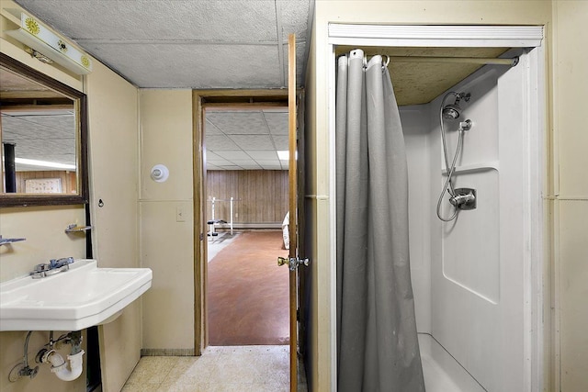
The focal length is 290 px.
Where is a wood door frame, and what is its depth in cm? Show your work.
Position in the image: (199, 186)
Opposite edges: (196, 353), (231, 91)
Size in the image = sqrt((231 - 196)**2 + (353 - 91)**2) = 264 px
True size ~ 189.9 cm
Distance from the camera = focal length * true size / size in the image = 290 * 189.9 / 264 = 208.6 cm
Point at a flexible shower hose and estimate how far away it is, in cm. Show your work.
Position in the image: (446, 164)
Opposite edges: (448, 221), (449, 92)
Size in the image = sqrt((449 - 448)**2 + (221 - 92)**2) = 129 px
True size ~ 80.3 cm
Distance from the camera = focal length * true size / size in the image = 290 * 80.3 / 129 = 180.5 cm
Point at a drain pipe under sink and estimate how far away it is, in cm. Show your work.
Position in the image: (72, 359)
Opposite edges: (57, 376), (81, 332)
Size in the image = sqrt((81 - 57)**2 + (376 - 332)**2) = 50 px
True size ~ 24.1 cm
Distance from the camera = focal length * true size / size in the image = 290 * 24.1 / 50 = 139.8 cm
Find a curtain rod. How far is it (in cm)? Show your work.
Position in the image: (450, 60)
Opposite edges: (382, 56), (516, 61)
Size in the image = sqrt((516 - 382)**2 + (61 - 56)**2) = 134 px
True size ~ 61.7 cm
Distance from the camera = focal length * true size / size in the image = 290 * 61.7 / 134 = 133.5 cm
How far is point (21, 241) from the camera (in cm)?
133.6
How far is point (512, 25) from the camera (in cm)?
128.0
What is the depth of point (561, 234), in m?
1.25
